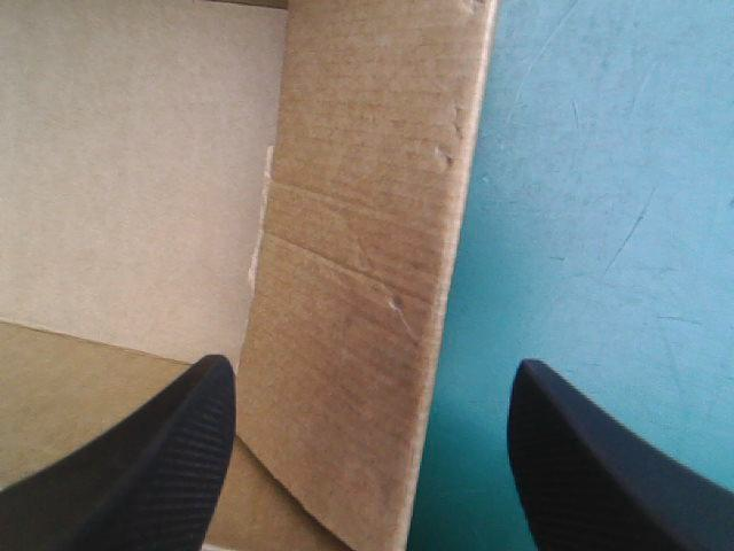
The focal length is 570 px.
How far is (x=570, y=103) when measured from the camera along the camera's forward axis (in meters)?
0.245

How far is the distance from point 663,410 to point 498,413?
0.070 m

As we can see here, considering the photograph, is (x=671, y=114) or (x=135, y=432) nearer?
(x=135, y=432)

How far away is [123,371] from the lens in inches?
10.52

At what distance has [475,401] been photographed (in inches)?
10.36

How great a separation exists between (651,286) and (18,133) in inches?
12.19

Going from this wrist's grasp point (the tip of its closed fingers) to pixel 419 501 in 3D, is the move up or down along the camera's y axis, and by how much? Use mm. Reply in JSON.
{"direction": "down", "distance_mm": 88}

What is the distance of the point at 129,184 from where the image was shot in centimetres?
28.1

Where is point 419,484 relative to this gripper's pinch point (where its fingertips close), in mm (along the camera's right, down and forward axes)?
(24, 80, 149)

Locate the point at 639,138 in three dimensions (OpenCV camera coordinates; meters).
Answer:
(0.115, -0.047, 0.241)

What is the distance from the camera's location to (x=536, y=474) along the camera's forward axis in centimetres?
10.5

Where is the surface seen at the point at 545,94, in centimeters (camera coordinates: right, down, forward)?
(7.8, -6.7, 24.6)

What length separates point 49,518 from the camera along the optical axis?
0.064 metres

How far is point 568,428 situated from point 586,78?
0.631ft

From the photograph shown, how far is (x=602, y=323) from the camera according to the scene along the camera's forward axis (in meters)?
0.250

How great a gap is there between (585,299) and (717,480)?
9.6 cm

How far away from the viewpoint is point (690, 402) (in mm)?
246

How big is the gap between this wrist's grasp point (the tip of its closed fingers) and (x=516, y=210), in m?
0.154

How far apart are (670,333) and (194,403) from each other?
21.9 centimetres

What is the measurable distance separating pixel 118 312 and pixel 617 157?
0.810 ft

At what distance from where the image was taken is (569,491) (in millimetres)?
91

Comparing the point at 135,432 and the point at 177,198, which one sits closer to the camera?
the point at 135,432

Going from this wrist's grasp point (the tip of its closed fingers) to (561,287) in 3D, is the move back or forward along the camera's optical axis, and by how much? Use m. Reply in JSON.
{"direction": "forward", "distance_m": 0.130}

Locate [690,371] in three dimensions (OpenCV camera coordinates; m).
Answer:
(0.139, 0.053, 0.245)

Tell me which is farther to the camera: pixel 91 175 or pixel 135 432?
pixel 91 175
